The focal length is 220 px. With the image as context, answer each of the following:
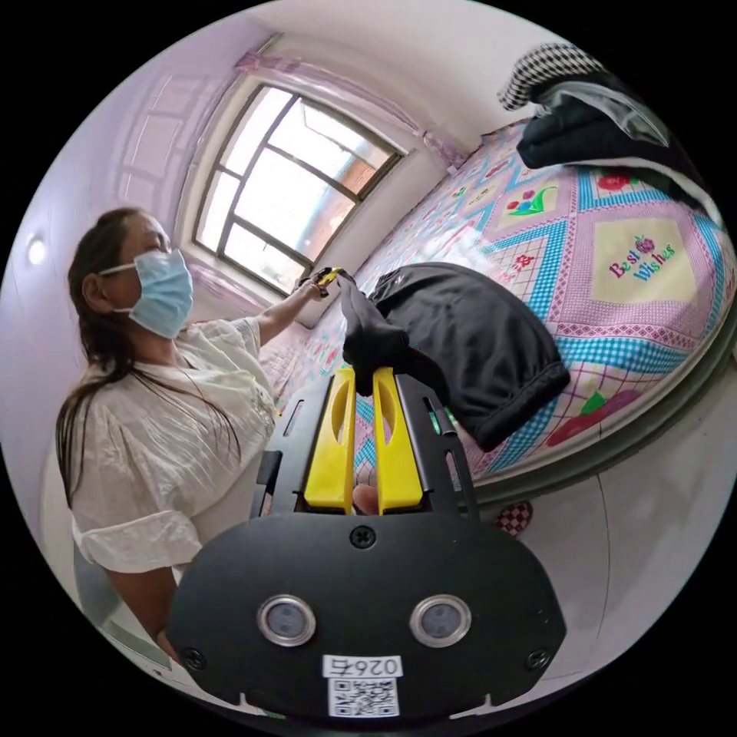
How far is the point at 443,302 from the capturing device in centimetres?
46.8

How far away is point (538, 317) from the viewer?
27.4 cm

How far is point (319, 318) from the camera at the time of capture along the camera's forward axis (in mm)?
2422

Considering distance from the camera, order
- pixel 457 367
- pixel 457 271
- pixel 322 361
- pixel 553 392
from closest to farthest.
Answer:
pixel 553 392
pixel 457 367
pixel 457 271
pixel 322 361

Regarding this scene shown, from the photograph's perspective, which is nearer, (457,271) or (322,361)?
(457,271)

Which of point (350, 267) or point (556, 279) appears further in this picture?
point (350, 267)

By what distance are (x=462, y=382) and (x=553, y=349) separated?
14.3cm

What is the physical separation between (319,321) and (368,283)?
114.1cm

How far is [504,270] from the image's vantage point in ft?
1.23

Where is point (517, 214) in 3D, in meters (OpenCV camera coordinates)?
(0.382, -0.415, 0.396)

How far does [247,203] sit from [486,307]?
263.6cm

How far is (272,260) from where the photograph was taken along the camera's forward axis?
2181 mm

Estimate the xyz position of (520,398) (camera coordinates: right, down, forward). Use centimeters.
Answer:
(18.7, 3.0, 23.4)

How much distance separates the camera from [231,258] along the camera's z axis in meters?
2.12

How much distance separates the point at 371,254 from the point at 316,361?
1207 millimetres

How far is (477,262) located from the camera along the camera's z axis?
0.47 metres

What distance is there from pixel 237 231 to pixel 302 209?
84.3 centimetres

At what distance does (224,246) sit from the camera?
1.99 m

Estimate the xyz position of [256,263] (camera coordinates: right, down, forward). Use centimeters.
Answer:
(-137.0, -132.0, 219.8)

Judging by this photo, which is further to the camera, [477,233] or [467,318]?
[477,233]

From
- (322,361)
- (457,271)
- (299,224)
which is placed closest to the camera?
(457,271)

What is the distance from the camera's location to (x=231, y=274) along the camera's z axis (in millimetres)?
2145

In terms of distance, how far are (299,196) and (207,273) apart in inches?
54.13
